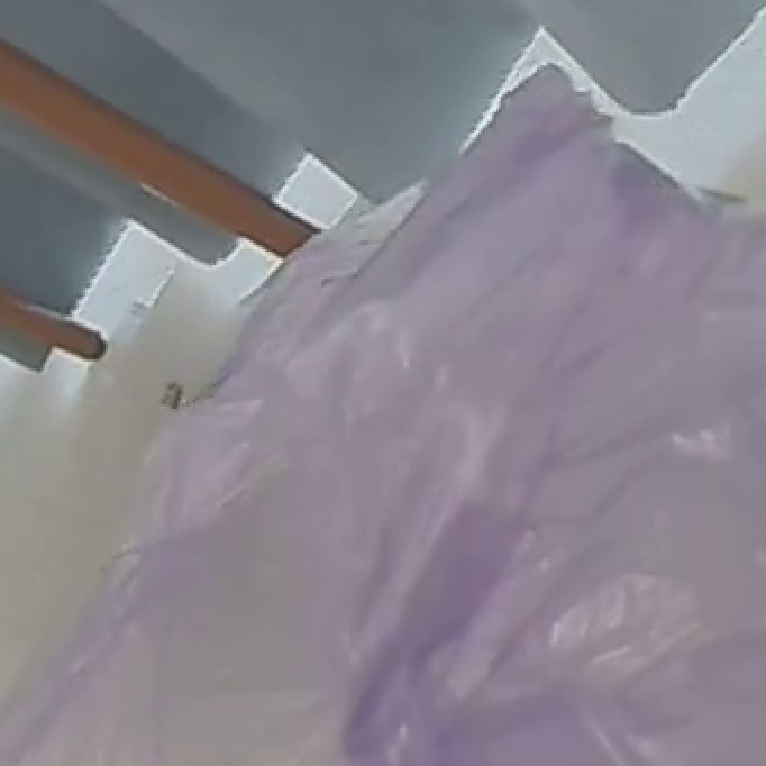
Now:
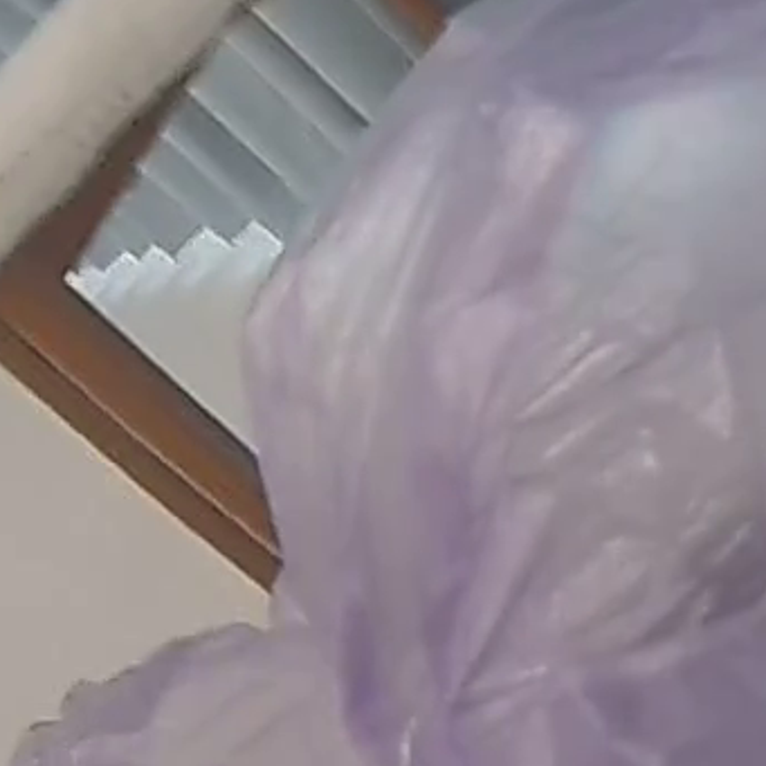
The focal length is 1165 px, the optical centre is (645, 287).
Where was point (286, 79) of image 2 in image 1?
out of view
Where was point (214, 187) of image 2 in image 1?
out of view
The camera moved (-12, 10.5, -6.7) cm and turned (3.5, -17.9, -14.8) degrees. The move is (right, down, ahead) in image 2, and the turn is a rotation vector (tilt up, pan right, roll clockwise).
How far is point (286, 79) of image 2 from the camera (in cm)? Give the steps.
In image 1: out of view, so can't triangulate
Depth ≈ 108.6 cm
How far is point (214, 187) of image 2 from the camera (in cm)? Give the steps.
In image 1: out of view, so can't triangulate
Depth ≈ 142.1 cm
